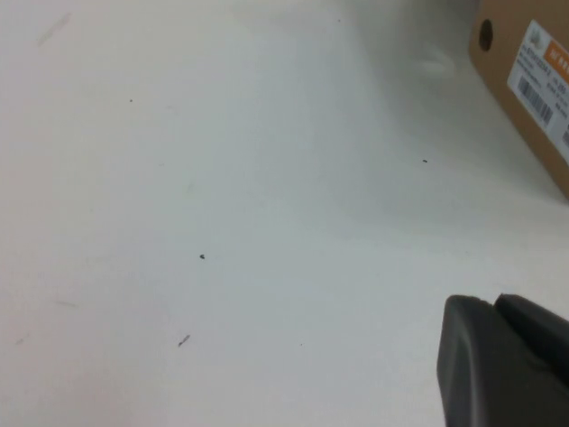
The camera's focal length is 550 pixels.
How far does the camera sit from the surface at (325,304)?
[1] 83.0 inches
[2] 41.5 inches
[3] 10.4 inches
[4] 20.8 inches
[3]

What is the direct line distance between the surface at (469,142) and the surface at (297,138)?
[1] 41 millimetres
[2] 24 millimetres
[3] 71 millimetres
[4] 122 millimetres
[4]

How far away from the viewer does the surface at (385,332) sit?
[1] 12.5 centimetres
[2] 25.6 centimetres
[2]

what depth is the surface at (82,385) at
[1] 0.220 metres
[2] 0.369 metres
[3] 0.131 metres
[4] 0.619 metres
[1]

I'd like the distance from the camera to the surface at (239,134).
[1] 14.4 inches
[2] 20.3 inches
[1]

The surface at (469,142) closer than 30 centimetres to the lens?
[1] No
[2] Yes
[1]

